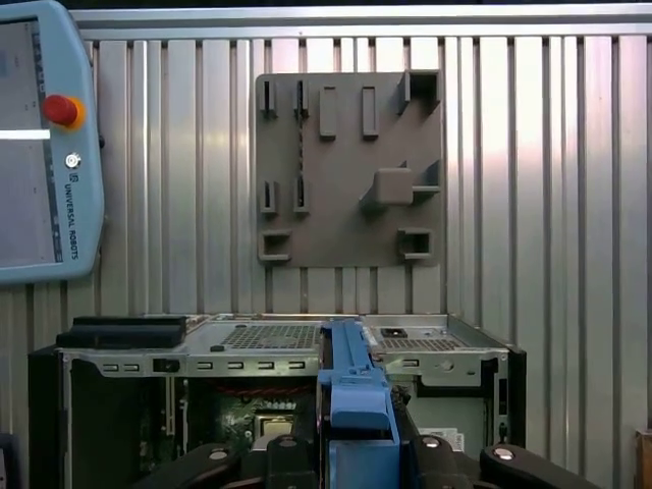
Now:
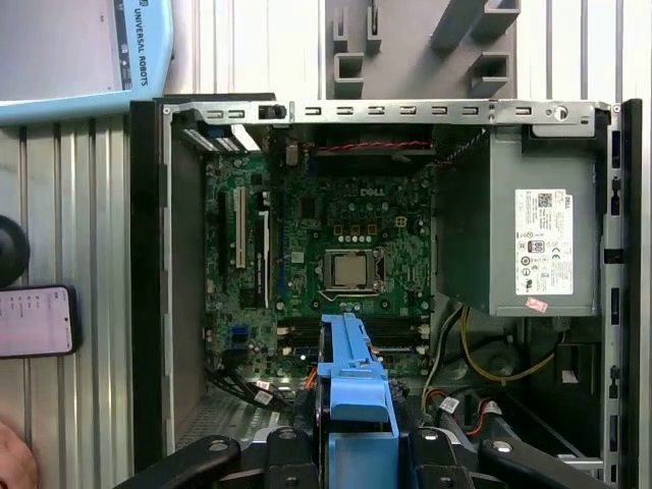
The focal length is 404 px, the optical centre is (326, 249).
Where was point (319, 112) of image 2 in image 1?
[211, 367]
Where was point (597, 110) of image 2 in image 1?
[483, 361]
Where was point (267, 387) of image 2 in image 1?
out of view
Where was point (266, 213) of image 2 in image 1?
[185, 404]
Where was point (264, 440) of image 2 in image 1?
on the gripper
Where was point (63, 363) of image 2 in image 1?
out of view
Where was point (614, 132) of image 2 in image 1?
[501, 380]
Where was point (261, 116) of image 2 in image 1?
[155, 369]
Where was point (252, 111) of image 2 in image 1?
[146, 365]
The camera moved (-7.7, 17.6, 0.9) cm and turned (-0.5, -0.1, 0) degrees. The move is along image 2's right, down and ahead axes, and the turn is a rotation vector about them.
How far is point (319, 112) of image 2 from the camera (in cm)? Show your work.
Same point in image 1: (211, 367)
Lens distortion: small
Without the rotation = (211, 367) rotated by (0.5, 0.1, 0) degrees = (212, 363)
Disparity in y = 363 − 112 = 251 px
Pixels from centre = 363 − 249 = 114 px
Depth = (focal length × move down − pixels from centre × move ahead) / disparity = (404 × 17.6 − 114 × 0.9) / 251 = (7110.4 − 102.6) / 251 = 7007.8 / 251 = 27.9 cm
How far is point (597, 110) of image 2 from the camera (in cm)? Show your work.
Same point in image 1: (483, 361)
Lens distortion: small
Without the rotation = (483, 361) rotated by (0.5, 0.1, 0) degrees = (483, 357)
Disparity in y = 357 − 110 = 247 px
Pixels from centre = 357 − 249 = 108 px
Depth = (focal length × move down − pixels from centre × move ahead) / disparity = (404 × 17.6 − 108 × 0.9) / 247 = (7110.4 − 97.2) / 247 = 7013.2 / 247 = 28.4 cm
